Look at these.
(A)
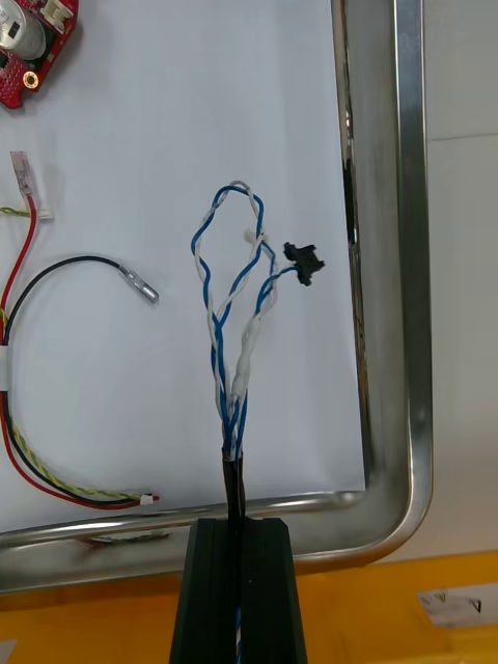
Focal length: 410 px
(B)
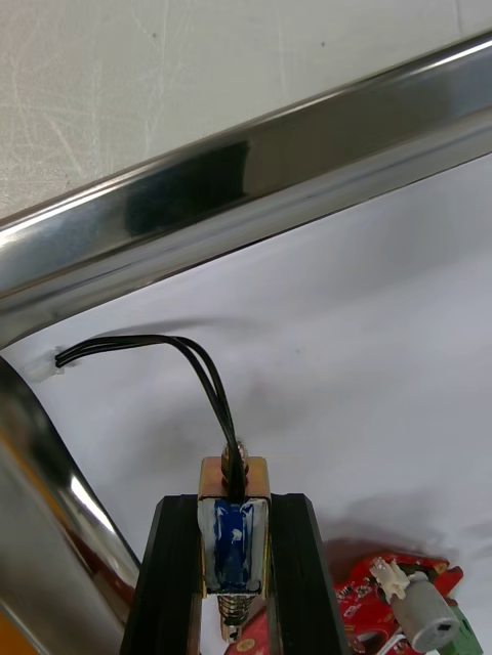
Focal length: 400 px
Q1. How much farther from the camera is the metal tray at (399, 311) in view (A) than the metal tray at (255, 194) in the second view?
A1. 9.7cm

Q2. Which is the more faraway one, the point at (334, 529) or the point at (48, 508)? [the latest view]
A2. The point at (334, 529)

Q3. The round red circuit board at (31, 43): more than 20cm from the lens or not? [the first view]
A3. No

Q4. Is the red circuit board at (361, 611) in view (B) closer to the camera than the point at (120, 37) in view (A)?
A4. Yes

